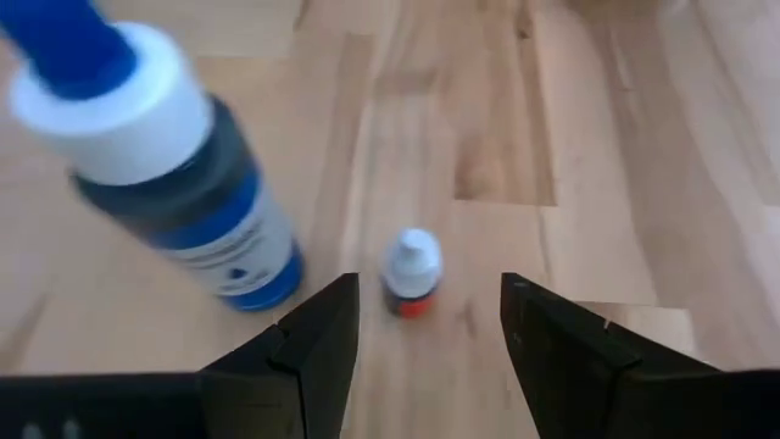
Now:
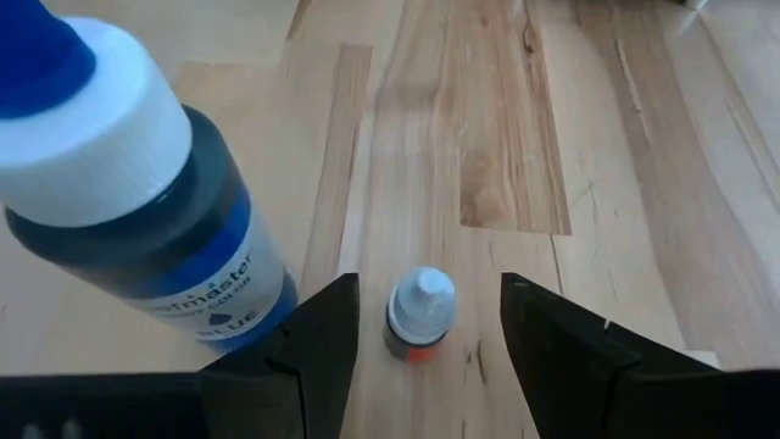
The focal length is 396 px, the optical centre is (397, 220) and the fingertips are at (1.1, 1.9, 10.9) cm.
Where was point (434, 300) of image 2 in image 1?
[423, 254]
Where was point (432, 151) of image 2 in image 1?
[428, 132]
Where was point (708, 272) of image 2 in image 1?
[684, 238]
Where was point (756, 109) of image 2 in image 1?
[741, 81]
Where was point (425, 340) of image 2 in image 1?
[417, 294]
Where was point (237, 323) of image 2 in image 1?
[251, 279]
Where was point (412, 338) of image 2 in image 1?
[405, 292]
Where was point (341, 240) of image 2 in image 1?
[345, 211]
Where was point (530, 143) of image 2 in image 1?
[521, 125]
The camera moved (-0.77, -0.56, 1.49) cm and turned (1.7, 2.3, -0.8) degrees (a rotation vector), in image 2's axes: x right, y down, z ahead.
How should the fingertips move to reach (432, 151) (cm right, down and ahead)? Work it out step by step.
Match in image 1: (428, 132)
Lens distortion: small
Corrected for the turn = (428, 132) rotated by (-1.7, -2.3, 0.8) degrees = (413, 145)
Disparity in x = 413 - 432 = -19 px
Pixels from centre = 413 - 397 = 16 px
Depth = (focal length * move right - pixels from centre * move ahead) / disparity = (396 * (-0.77) - 16 * 1.49) / (-19) = (-304.92 - 23.84) / (-19) = -328.76 / (-19) = 17.3 cm
Right of the camera = (x - centre x) * depth / focal length = (432 - 397) * 17.3 / 396 = 1.5 cm
Down from the camera = (y - centre y) * depth / focal length = (151 - 220) * 17.3 / 396 = -3.0 cm
From the fingertips = (right, down, depth) - fingertips = (1.5, -3.0, 17.3) - (1.1, 1.9, 10.9) = (0.4, -4.9, 6.4) cm
Would the fingertips close on that exact spot? no
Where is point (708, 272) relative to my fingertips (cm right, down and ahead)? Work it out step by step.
Match in image 1: (684, 238)
Lens distortion: small
Corrected for the turn = (684, 238) rotated by (-1.7, -2.3, 0.8) degrees = (661, 253)
Disparity in x = 661 - 708 = -47 px
Pixels from centre = 661 - 397 = 264 px
Depth = (focal length * move right - pixels from centre * move ahead) / disparity = (396 * (-0.77) - 264 * 1.49) / (-47) = (-304.92 - 393.36) / (-47) = -698.28 / (-47) = 14.9 cm
Right of the camera ≈ 11.9 cm
Down from the camera ≈ 2.0 cm
From the fingertips = (right, down, depth) - fingertips = (11.9, 2.0, 14.9) - (1.1, 1.9, 10.9) = (10.8, 0.1, 4.0) cm
Would the fingertips close on that exact spot? no
